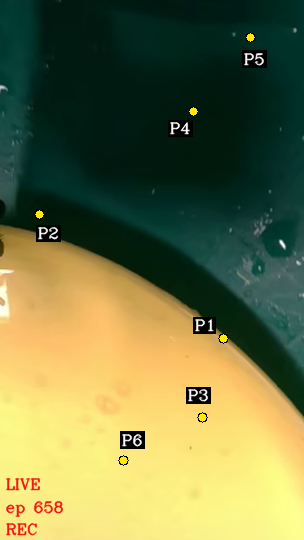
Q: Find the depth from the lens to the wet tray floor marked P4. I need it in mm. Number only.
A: 89
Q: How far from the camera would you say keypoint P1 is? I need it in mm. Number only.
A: 98
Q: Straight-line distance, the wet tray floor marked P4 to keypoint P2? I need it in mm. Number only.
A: 45
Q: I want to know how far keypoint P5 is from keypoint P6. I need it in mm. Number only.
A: 104
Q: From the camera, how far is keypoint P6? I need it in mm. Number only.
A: 109
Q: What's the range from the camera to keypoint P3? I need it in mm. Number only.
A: 103
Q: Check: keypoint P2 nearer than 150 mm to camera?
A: Yes.
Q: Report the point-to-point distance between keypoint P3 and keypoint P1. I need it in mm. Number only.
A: 21
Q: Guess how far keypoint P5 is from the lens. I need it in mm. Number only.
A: 83
